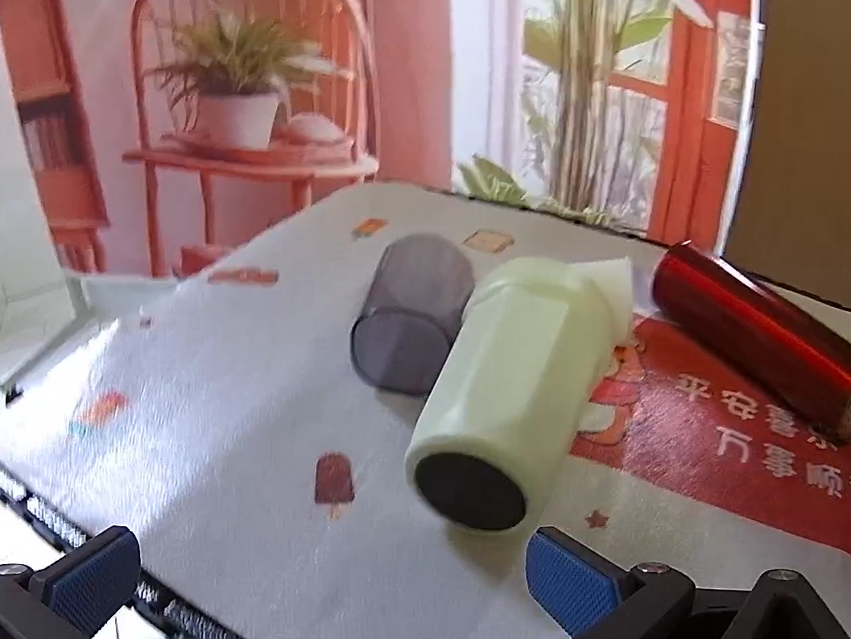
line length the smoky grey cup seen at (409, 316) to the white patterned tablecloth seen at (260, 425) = 11.3 centimeters
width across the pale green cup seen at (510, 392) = 7.7 centimeters
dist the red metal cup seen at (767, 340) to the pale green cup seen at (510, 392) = 23.2 centimeters
